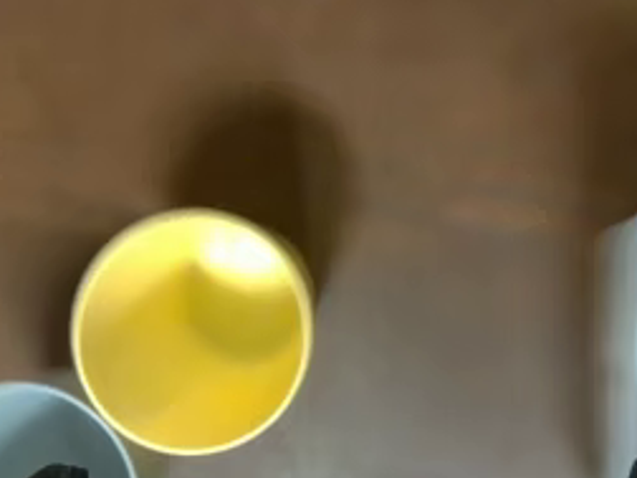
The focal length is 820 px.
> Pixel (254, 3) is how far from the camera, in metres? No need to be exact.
about 0.32 metres
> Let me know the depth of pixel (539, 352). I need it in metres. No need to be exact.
about 0.32 metres
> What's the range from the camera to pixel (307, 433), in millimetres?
about 334 millimetres
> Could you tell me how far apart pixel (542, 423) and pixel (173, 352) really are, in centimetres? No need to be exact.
about 15 centimetres
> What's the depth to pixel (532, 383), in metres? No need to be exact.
about 0.32 metres
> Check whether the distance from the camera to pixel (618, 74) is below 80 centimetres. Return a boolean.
true
